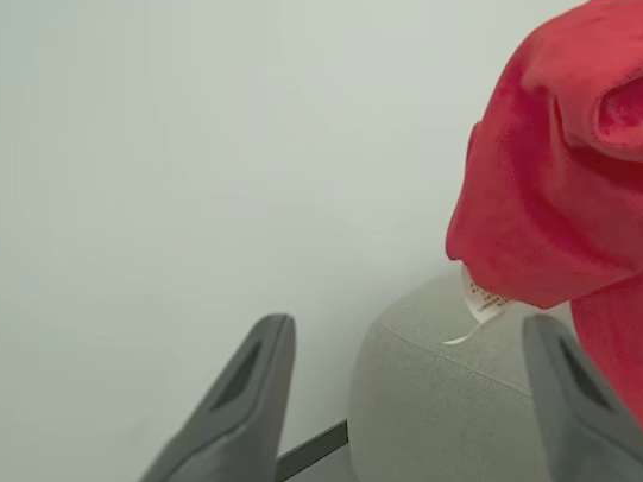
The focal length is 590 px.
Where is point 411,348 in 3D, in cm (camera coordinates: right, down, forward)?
(9.9, 11.9, 63.1)

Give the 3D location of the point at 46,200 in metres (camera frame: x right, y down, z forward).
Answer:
(-0.272, -0.041, 0.634)

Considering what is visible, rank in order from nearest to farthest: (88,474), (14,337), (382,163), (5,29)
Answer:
(5,29) → (14,337) → (88,474) → (382,163)

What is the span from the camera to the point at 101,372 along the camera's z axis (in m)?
0.717

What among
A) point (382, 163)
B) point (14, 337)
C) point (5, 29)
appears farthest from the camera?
point (382, 163)

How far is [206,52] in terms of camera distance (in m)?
0.680

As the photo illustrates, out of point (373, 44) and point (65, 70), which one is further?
point (373, 44)

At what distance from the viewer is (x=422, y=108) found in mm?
878

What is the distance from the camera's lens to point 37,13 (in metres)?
0.584

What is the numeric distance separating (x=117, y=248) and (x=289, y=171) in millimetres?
230

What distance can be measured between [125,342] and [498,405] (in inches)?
17.28

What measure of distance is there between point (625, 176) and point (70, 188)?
0.586 meters

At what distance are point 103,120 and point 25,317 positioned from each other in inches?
8.69

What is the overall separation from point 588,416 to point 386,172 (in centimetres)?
81.6

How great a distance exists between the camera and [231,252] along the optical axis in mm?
769

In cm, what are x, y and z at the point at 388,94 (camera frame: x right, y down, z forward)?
(9.6, -21.0, 83.4)

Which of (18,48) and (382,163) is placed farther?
(382,163)

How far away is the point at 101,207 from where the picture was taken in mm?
666

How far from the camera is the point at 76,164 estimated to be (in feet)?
2.098

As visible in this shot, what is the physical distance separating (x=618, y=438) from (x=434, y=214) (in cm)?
90.4

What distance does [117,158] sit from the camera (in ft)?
2.166

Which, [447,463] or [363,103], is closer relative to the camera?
[447,463]

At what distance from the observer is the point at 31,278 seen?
0.648 metres
